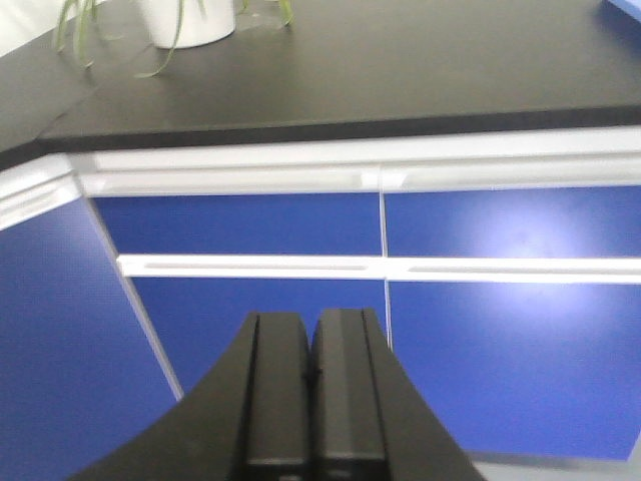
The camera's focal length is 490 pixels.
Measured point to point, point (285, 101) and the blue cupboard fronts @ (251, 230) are 176 millimetres apart.
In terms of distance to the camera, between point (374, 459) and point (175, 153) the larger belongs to point (175, 153).
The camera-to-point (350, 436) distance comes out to 77 millimetres.
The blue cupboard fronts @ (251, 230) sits 648 millimetres from the camera.
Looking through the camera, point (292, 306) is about 721 millimetres away.
